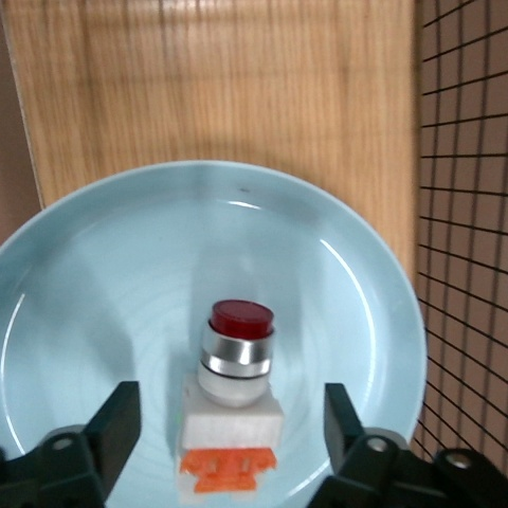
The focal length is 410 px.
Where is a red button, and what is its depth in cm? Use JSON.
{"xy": [236, 318], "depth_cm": 14.7}
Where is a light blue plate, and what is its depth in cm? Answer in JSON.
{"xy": [95, 298], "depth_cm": 15.8}
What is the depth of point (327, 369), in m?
0.183
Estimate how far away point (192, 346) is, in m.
0.171
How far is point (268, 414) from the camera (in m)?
0.147
